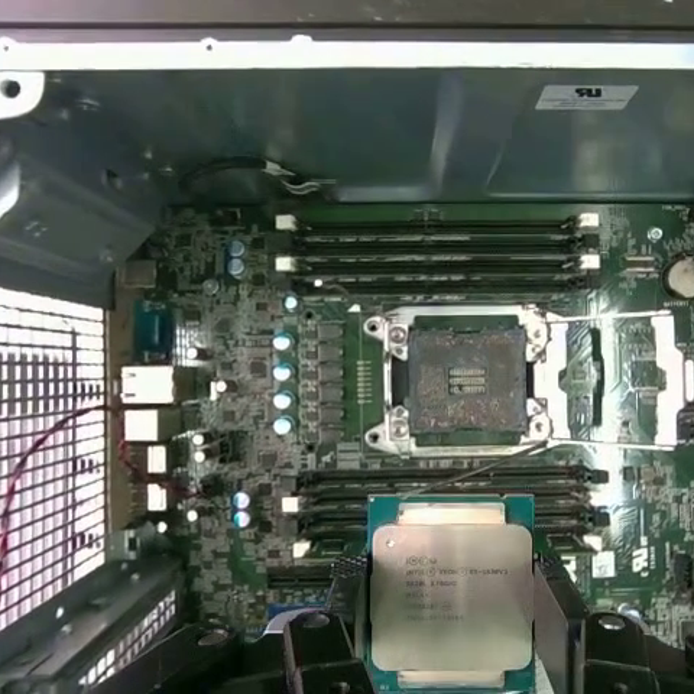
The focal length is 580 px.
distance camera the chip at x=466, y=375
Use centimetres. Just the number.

29

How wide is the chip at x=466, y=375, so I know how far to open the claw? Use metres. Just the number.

0.06

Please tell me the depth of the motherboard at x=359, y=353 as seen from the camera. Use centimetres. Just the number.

29

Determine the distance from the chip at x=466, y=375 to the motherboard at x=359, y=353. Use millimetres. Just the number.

55

